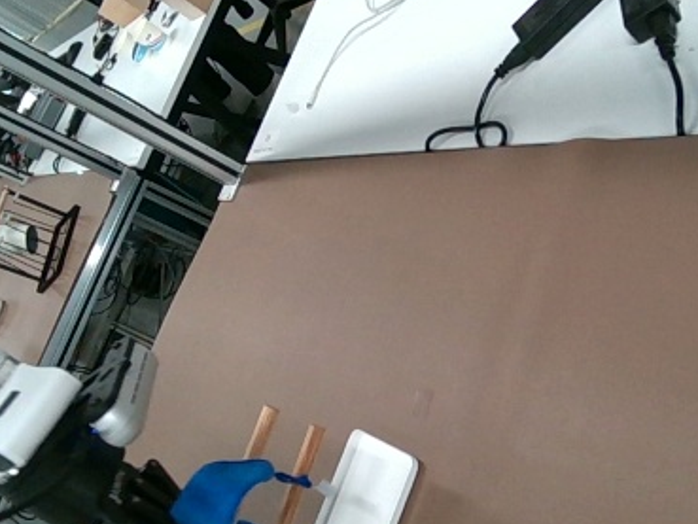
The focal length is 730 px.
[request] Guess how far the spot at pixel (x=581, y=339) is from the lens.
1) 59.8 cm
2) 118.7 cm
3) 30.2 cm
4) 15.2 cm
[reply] 1
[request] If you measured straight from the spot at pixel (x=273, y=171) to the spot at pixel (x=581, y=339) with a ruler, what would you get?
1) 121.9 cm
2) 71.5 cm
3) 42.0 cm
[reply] 2
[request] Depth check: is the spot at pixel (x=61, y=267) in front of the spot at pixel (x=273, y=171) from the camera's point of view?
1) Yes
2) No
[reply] 2
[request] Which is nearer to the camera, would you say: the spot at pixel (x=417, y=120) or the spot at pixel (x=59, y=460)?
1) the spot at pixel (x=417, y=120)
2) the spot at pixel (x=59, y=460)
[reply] 2
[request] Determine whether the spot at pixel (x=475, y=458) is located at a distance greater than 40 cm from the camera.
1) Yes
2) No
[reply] 1
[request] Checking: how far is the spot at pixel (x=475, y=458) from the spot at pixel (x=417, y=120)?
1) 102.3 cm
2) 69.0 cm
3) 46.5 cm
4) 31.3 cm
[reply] 3
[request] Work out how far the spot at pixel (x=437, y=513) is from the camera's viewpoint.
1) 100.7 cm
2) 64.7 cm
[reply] 2
